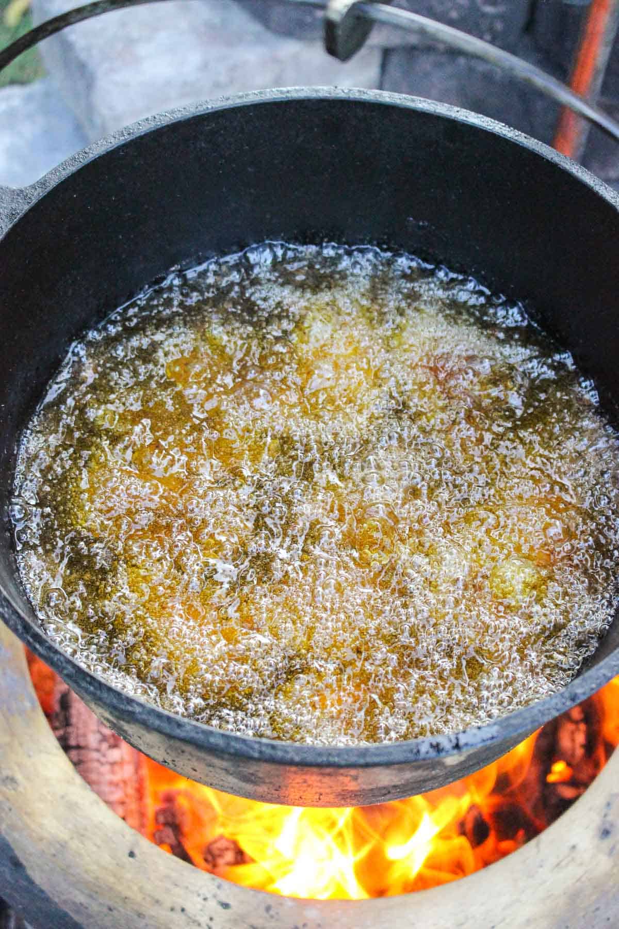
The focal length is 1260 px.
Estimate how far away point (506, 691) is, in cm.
70.3
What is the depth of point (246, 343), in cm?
82.6
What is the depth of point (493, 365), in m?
0.820
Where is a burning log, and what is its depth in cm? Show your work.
Location: (100, 755)
Edges: (55, 677), (145, 828)
Apparent size = √((145 − 55)² + (828 − 677)²) = 176 px
True size ≈ 11.0 cm
Depth = focal length × true size ÷ apparent size = 1260 × 11.0 ÷ 176 = 78.8 cm
